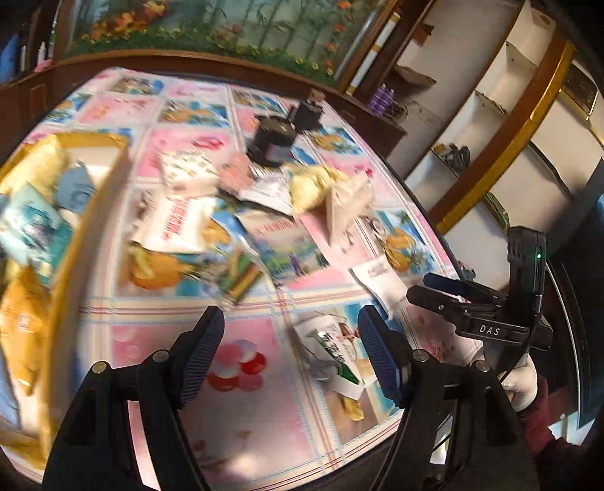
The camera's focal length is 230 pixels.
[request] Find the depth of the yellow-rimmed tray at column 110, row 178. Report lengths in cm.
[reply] I'd say 15.1 cm.
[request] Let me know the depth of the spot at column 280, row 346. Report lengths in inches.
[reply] Around 6.7 in.
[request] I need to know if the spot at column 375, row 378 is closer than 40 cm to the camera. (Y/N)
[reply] Y
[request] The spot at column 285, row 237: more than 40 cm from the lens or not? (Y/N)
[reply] N
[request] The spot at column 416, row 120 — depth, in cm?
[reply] The camera is 139.0 cm from the spot at column 416, row 120.
